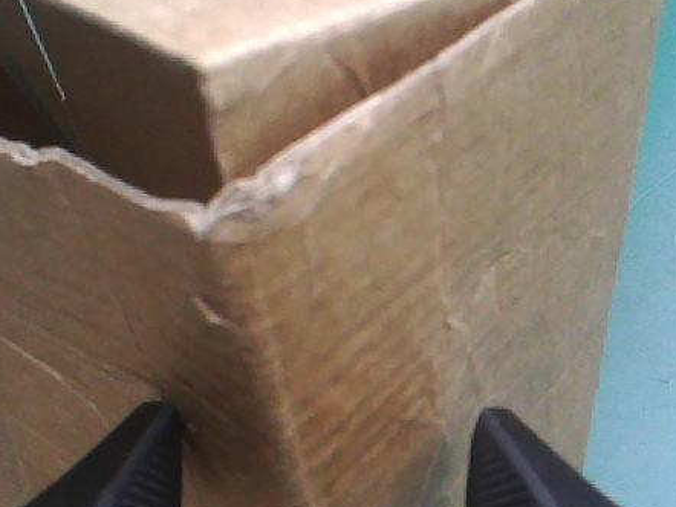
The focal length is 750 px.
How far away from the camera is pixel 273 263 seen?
0.289ft

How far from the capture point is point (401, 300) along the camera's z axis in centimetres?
11.1

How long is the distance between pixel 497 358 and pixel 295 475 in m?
0.056

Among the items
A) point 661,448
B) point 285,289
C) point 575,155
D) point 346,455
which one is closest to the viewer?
point 285,289

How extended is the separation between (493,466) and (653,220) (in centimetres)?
22.2

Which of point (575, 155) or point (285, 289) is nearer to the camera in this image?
point (285, 289)

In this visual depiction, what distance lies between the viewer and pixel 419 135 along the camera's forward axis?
0.102m

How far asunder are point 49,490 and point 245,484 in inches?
1.31

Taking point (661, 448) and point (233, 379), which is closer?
point (233, 379)

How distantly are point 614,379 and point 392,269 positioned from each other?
180 mm

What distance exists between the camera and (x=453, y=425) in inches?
5.43

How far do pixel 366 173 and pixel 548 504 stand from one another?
4.5cm

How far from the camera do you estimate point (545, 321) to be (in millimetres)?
159

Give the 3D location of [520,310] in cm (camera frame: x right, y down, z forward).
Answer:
(3.5, 1.1, 14.7)

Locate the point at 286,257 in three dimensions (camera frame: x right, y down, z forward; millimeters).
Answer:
(-6, 0, 89)

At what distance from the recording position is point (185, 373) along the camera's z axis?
0.351ft

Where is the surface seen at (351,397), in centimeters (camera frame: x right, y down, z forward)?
(0.2, 2.1, 10.9)

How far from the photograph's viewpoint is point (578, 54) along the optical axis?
0.430 feet

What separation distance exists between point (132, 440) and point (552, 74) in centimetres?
8.7

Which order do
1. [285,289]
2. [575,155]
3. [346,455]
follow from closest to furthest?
1. [285,289]
2. [346,455]
3. [575,155]

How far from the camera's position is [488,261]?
0.130 metres

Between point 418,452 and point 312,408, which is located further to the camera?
point 418,452

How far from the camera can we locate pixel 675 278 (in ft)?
0.918
